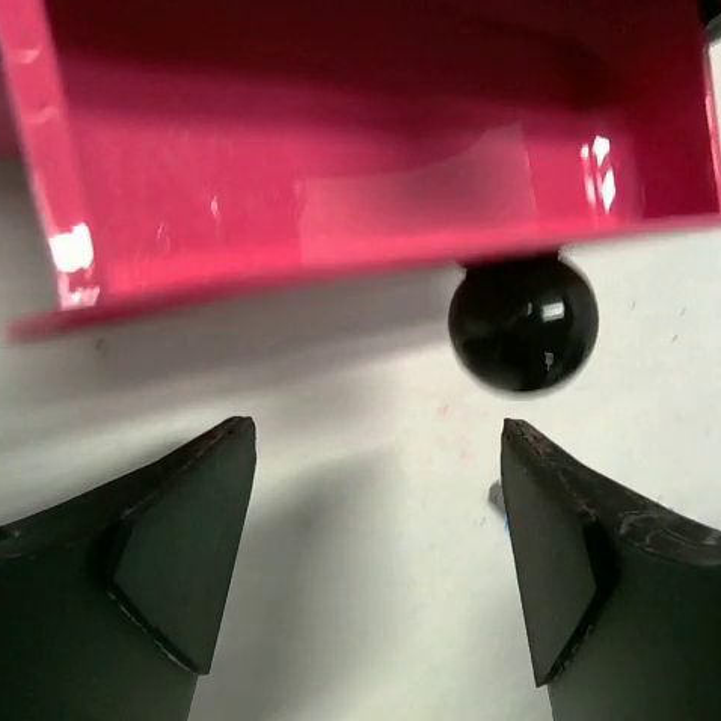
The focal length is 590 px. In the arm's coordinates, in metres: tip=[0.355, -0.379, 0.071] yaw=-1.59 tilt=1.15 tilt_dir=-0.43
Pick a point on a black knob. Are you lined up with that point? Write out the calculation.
Black knob: pixel (522, 320)
Spot straight below the gripper: (269, 430)
Gap right in the image: about -0.003 m
Gap up in the image: about 0.021 m
Image right, in the arm's axes = (cos(yaw), sin(yaw)) = (cos(-1.59), sin(-1.59)) = (-0.019, -1.000)
Image up, in the arm's axes = (-sin(yaw), cos(yaw)) = (1.000, -0.019)
Move = gap right * image right + gap up * image up = -0.003 * (-0.019, -1.000) + 0.021 * (1.000, -0.019) = (0.021, 0.003) m
New position = tip + move = (0.355, -0.379) + (0.021, 0.003) = (0.376, -0.376) m
Distance to move = sqrt(0.021^2 + 0.003^2) = 0.021 m
Lined up (within 0.02 m)? 0.021 >= 0.02, so no
